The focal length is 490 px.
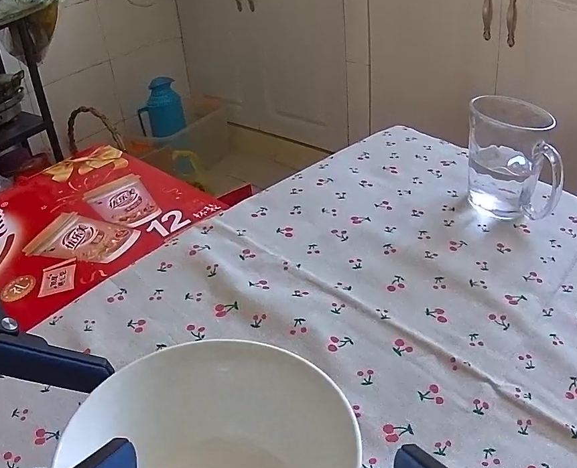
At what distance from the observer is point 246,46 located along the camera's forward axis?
1638 millimetres

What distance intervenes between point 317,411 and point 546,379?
0.668ft

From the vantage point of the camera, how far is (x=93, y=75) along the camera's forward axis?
5.347 ft

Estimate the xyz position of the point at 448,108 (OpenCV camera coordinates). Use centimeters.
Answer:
(41.4, -34.0, 123.8)

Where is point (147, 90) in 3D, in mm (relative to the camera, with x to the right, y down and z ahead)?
(-521, -562, 1805)

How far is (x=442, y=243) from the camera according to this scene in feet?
1.341

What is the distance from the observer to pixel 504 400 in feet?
0.891

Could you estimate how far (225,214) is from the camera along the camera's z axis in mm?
458

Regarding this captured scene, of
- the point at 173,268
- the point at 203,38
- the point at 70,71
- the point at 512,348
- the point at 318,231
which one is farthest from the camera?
the point at 203,38

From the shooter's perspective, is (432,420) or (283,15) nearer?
(432,420)

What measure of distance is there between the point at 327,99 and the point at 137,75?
738 mm

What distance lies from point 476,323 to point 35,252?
0.434 meters

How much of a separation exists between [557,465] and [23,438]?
324 mm

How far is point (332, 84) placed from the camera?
4.841 ft

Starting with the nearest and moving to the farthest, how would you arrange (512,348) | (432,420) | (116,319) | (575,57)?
(432,420) < (512,348) < (116,319) < (575,57)

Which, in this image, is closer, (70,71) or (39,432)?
(39,432)

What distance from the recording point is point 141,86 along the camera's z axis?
177.7cm

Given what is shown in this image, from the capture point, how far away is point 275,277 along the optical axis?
377mm

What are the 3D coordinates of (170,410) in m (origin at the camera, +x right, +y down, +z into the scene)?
(-0.043, 0.064, 0.171)

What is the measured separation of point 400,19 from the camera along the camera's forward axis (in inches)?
47.55

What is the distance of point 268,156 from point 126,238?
1.364 metres

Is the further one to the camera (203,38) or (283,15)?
(203,38)

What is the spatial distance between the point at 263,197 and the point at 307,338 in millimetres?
195
